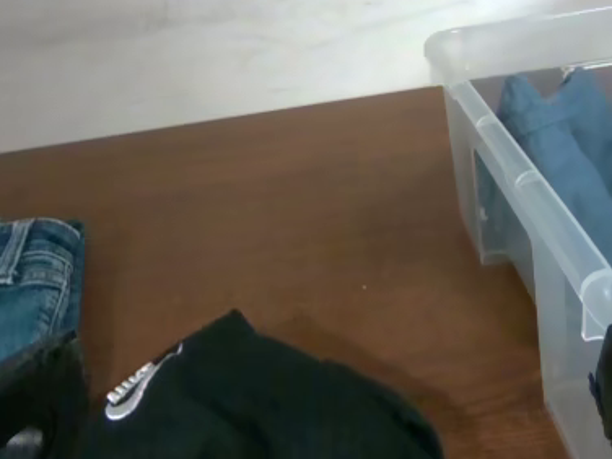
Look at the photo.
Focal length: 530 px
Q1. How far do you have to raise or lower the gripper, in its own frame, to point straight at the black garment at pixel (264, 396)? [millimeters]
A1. down by 127 millimetres

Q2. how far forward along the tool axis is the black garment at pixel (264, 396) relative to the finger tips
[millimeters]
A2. 100 millimetres

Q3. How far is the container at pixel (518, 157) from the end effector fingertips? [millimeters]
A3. 142 millimetres

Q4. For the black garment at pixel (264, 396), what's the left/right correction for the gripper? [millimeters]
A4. left by 37 millimetres

